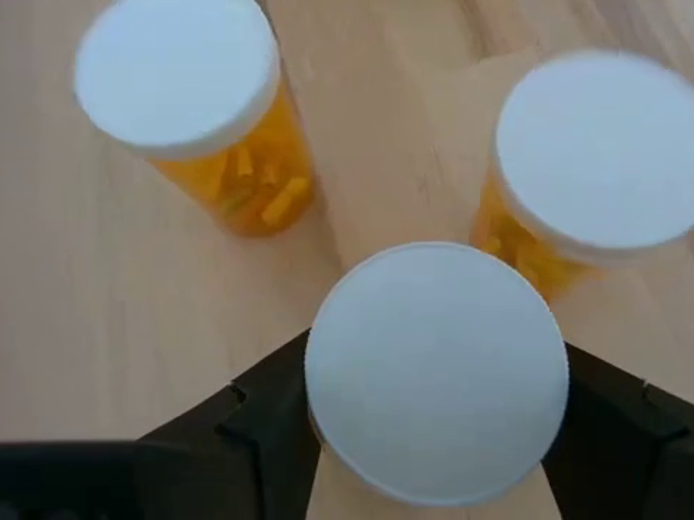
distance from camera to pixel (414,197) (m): 0.16
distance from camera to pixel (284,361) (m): 0.08
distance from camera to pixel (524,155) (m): 0.09
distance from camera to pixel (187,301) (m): 0.16
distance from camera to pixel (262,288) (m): 0.16
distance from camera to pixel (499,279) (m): 0.08
